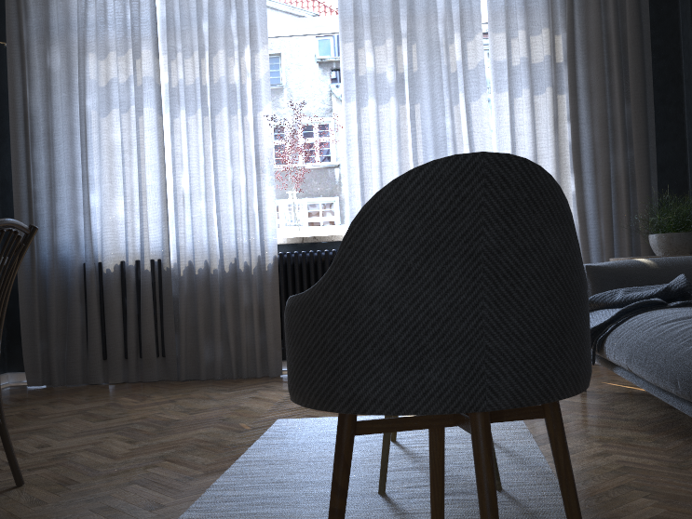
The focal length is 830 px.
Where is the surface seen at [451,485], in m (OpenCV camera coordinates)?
(0.29, 0.63, 2.29)

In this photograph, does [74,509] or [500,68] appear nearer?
[74,509]

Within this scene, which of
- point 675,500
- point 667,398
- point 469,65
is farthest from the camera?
point 469,65

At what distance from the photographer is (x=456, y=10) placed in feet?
16.1

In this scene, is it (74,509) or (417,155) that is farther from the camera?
(417,155)

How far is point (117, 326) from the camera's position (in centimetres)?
507

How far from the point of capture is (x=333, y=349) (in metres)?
1.53

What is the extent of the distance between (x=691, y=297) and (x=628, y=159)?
6.34 feet

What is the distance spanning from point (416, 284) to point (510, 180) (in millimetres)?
243

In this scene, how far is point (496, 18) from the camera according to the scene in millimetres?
4844

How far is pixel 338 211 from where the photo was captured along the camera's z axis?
533cm

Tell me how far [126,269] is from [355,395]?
3.82 meters

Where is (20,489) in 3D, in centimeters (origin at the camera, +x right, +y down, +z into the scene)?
(-99, 70, 257)

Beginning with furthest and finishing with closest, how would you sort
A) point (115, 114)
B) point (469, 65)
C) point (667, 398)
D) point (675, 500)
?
point (115, 114) > point (469, 65) > point (667, 398) > point (675, 500)

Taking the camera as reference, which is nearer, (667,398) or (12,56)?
(667,398)

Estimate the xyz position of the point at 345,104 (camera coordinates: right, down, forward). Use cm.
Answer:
(0, -93, 494)

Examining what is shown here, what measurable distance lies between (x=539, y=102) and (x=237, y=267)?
2.03 m

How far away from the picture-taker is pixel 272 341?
494 cm

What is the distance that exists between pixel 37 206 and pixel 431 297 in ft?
14.0

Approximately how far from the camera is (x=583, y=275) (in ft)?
5.26

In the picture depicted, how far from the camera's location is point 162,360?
509 cm

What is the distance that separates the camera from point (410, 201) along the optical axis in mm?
1423

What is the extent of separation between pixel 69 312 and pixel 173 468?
264 cm
